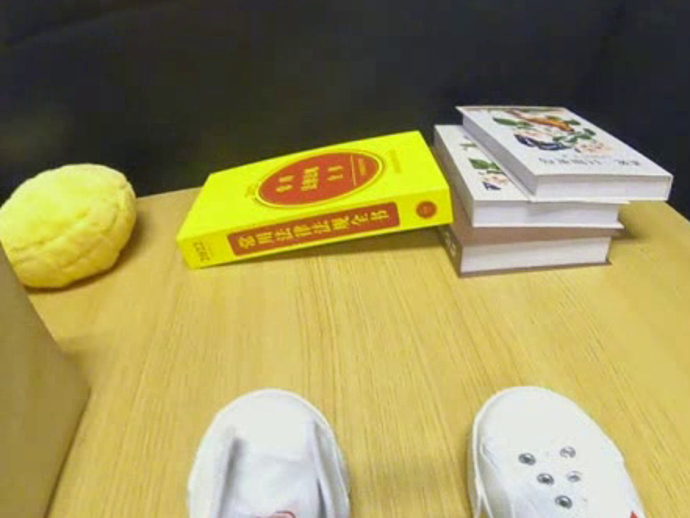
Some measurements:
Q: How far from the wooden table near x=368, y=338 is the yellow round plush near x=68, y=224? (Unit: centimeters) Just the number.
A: 31.1
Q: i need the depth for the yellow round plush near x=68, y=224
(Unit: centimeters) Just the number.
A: 44.5
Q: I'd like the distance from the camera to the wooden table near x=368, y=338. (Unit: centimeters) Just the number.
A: 38.0
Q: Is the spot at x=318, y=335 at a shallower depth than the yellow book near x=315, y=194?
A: Yes
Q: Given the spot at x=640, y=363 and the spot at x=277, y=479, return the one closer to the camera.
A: spot at x=277, y=479
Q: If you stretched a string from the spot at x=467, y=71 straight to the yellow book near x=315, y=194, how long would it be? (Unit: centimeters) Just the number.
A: 36.7
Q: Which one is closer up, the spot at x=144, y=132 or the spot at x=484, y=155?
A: spot at x=484, y=155
